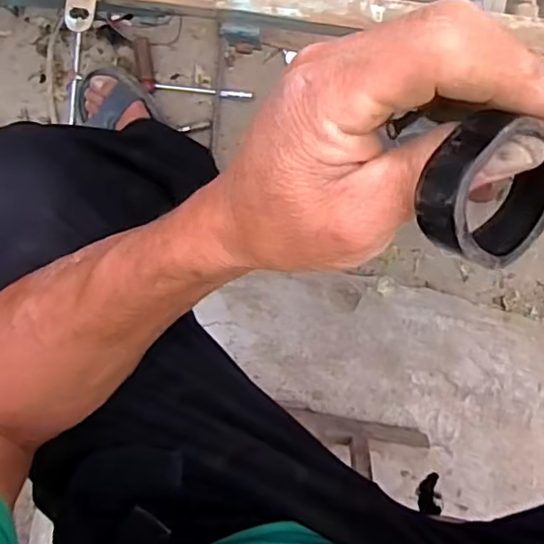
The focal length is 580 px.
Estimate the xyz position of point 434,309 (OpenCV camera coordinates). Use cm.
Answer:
(23.8, 5.2, 90.2)

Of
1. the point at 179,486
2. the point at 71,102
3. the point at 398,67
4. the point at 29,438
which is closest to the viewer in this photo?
the point at 398,67

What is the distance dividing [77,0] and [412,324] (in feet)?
2.102

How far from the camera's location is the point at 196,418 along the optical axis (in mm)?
409

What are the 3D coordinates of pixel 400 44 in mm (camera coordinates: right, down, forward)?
(38, -67, 167)

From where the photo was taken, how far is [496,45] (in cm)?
16.8

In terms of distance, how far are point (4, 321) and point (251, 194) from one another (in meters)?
0.174

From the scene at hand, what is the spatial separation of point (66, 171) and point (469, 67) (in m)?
0.291

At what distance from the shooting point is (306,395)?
0.870 m

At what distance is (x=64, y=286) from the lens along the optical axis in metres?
0.289

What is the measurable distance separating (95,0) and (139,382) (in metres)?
0.366

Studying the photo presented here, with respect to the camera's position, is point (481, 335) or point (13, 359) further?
point (481, 335)

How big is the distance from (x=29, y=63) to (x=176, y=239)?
773mm

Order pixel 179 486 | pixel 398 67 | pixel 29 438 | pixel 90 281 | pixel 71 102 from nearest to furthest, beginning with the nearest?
pixel 398 67 → pixel 90 281 → pixel 29 438 → pixel 179 486 → pixel 71 102

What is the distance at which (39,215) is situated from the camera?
1.196 feet

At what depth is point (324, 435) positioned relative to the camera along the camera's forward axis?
84.4cm

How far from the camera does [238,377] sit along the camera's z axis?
0.453m

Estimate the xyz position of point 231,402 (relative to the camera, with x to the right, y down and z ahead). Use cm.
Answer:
(-3.1, 9.3, 43.2)

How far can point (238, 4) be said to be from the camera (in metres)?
0.517

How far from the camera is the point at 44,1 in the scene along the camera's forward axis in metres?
0.566

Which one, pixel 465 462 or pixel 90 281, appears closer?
pixel 90 281

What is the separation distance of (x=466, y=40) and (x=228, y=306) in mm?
731

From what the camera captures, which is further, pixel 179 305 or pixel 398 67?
pixel 179 305
